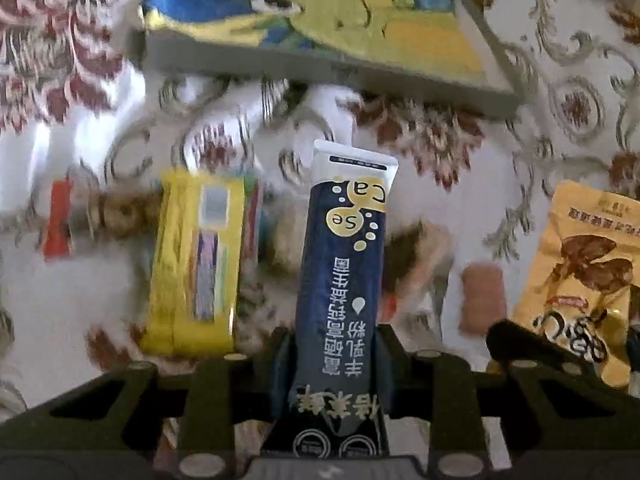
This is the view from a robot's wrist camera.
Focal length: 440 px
### Along the viewing direction, how far away is the yellow pack at [195, 280]?
(A) 167 millimeters (B) 348 millimeters (C) 241 millimeters
C

### Check the length of the yellow pack at [195, 280].
(A) 107 millimeters (B) 170 millimeters
A

